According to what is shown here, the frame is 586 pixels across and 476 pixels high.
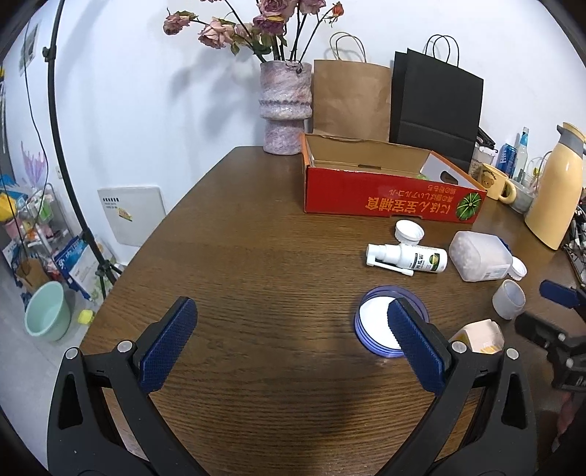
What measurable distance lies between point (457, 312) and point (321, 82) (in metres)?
0.56

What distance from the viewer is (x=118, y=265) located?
3.392ft

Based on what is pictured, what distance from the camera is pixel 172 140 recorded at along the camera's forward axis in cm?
63.5

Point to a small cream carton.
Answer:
(480, 337)

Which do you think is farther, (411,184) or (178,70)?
(178,70)

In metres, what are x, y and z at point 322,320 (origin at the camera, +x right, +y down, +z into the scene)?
(0.026, 0.075, 0.182)

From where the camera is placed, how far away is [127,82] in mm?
494

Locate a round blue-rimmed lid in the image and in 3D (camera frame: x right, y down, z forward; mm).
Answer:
[377,326], at (74, 80, 171)

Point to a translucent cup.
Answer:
(508, 298)

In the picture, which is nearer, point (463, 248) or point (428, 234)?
point (463, 248)

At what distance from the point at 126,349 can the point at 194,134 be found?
27.97 inches

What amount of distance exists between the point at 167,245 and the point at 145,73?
2.211 feet

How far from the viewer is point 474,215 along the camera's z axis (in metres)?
0.31

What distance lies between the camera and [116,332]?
0.15 m

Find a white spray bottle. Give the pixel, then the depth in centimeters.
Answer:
(410, 257), 21.4 centimeters

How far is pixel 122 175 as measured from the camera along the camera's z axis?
2.359 ft

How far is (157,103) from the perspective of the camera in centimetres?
55.5

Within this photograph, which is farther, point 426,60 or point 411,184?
point 426,60

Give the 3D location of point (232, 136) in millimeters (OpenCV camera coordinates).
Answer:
(-177, -288, 621)

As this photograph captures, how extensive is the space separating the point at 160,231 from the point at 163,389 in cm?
21.6

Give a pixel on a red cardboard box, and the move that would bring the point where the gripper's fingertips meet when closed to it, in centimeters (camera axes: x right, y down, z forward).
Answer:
(388, 194), offset (13.6, -8.8, 16.1)

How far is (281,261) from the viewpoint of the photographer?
0.24m

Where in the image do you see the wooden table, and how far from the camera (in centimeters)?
(256, 264), 23.5 centimeters
